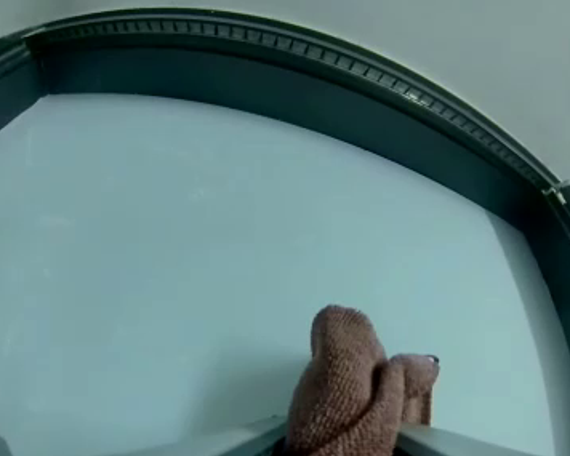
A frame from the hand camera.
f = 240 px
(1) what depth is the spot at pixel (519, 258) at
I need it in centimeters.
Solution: I'd say 23.2 cm.
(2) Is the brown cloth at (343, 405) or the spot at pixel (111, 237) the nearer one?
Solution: I'd say the brown cloth at (343, 405).
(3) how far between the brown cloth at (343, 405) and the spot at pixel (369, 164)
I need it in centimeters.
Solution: I'd say 24.6 cm.
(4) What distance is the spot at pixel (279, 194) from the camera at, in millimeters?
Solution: About 192 mm.
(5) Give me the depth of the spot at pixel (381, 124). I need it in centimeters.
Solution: 25.5 cm or so.
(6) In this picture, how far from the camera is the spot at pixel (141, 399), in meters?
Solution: 0.087 m, roughly.
